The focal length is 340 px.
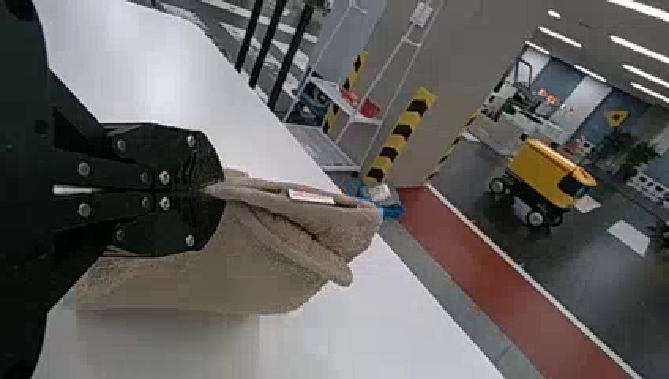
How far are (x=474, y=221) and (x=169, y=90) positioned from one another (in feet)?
9.602

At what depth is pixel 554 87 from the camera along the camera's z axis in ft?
25.814

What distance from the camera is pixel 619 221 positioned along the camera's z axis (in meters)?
5.989

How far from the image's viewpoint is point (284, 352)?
0.322 meters

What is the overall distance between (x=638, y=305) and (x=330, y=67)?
3609mm

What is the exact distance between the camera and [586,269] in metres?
3.387

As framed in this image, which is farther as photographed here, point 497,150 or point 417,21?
point 497,150

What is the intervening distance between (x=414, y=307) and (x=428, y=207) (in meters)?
2.481

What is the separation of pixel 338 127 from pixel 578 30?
6.445 meters

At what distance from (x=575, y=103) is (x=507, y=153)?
305.2cm

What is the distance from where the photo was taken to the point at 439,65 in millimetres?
2148

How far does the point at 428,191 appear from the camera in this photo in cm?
313.5

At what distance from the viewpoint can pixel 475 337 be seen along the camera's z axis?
181.2 cm

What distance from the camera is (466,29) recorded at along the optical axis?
6.588 ft

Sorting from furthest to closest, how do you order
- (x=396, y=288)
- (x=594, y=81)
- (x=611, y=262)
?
(x=594, y=81) > (x=611, y=262) > (x=396, y=288)

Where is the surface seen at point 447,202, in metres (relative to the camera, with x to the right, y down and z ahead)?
(0.986, 0.137, 3.136)

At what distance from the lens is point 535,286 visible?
2.603 metres

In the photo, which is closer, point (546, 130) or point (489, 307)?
point (489, 307)

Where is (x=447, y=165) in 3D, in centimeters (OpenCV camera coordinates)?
(128.5, -27.4, 408.5)

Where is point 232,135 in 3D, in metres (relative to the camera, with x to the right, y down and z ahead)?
(-0.188, -0.093, 0.602)

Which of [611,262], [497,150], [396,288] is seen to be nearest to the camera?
[396,288]

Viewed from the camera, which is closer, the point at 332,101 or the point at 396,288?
the point at 396,288

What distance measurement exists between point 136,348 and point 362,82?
2.535 meters
